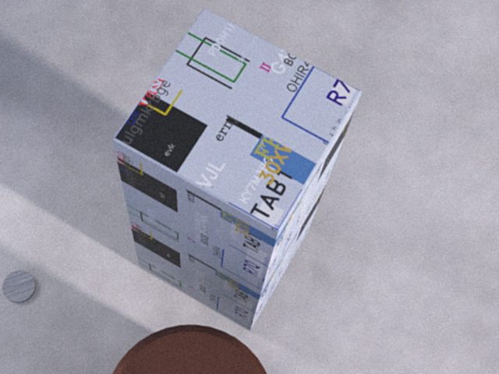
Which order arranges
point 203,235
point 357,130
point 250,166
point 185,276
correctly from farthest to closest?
point 357,130
point 185,276
point 203,235
point 250,166

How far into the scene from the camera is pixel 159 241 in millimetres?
450

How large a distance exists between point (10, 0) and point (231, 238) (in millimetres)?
282

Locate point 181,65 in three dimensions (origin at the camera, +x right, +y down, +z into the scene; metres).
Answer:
(-0.027, -0.048, 0.364)

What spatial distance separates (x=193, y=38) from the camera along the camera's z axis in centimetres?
36.9

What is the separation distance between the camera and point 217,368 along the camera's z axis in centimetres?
40.0

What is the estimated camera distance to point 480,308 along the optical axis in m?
0.529

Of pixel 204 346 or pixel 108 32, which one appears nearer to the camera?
pixel 204 346

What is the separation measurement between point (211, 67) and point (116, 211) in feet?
0.635

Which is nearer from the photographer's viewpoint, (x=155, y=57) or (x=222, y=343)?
(x=222, y=343)

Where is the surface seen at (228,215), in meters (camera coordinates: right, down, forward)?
(-0.008, 0.011, 0.357)

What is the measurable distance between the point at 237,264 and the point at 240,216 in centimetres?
6.4

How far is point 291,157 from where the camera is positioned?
1.159 feet

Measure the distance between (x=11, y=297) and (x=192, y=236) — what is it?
0.155 m

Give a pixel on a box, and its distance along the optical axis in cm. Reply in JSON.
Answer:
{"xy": [229, 164], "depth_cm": 35.1}

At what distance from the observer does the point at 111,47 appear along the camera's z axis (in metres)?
0.574

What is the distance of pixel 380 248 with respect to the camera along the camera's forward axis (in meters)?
0.538

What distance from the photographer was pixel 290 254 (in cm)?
49.3
